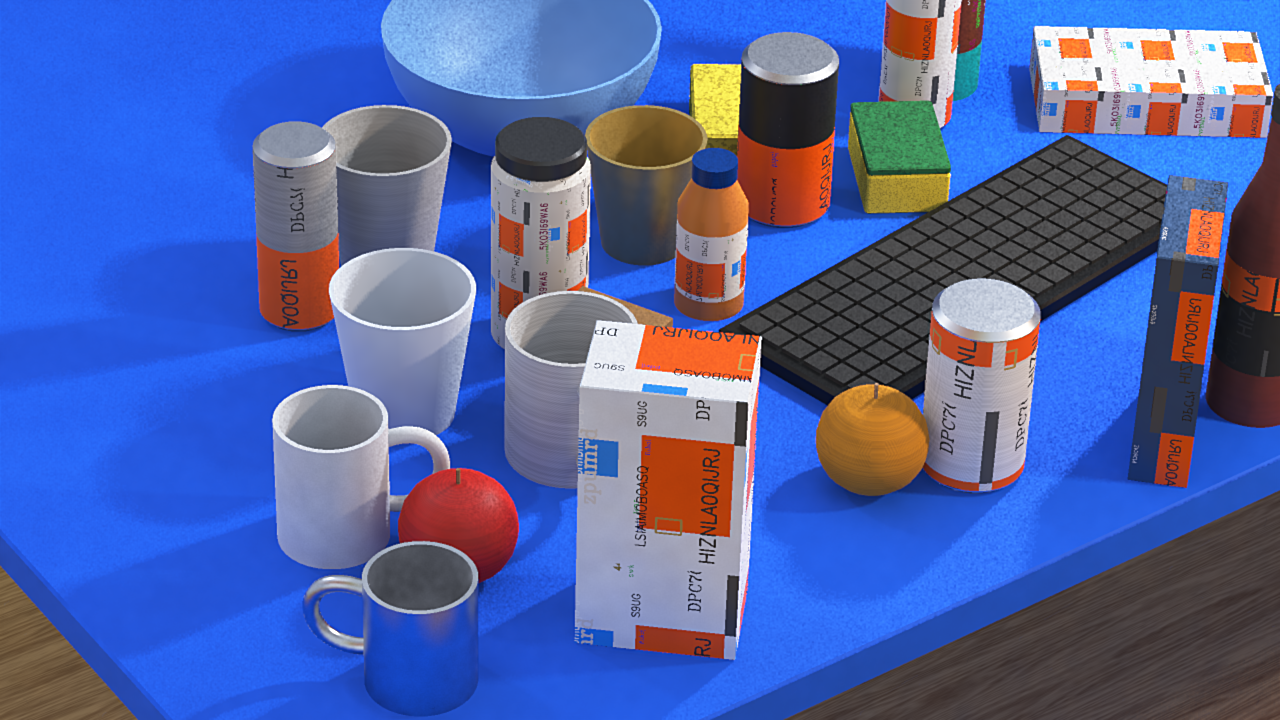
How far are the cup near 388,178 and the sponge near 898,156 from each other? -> ~0.37 metres.
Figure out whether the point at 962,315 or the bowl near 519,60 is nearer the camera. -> The point at 962,315.
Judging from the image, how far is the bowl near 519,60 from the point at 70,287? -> ~0.41 metres.
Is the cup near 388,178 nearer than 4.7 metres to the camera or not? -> Yes.
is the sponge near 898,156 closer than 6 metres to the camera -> Yes.
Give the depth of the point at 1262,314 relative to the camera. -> ~2.23 metres.
